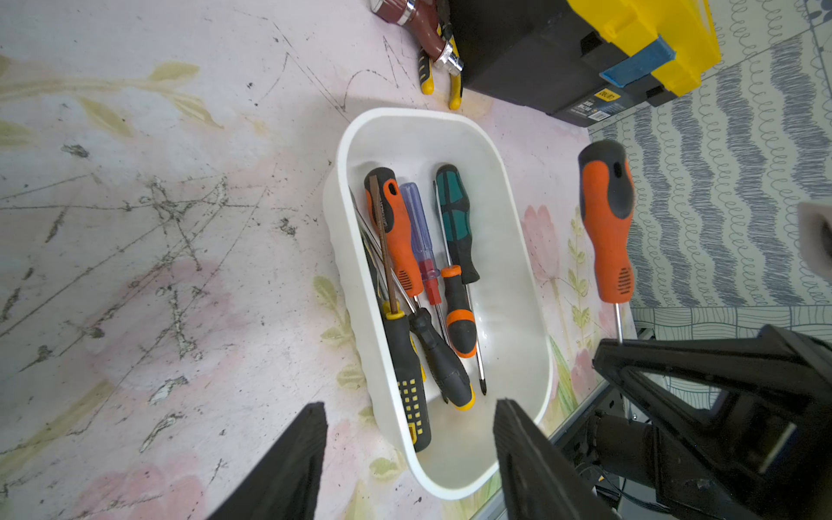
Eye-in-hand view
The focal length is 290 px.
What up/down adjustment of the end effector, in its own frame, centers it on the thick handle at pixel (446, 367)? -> Down by 9.7 centimetres.
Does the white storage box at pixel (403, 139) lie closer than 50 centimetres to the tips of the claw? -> Yes.
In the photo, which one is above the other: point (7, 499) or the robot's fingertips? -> The robot's fingertips.
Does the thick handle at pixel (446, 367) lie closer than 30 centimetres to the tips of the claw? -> Yes.
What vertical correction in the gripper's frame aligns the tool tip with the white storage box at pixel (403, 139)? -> Up by 5.7 centimetres.
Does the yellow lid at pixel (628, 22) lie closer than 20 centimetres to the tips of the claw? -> No.
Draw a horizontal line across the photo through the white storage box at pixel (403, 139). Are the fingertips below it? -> Yes.
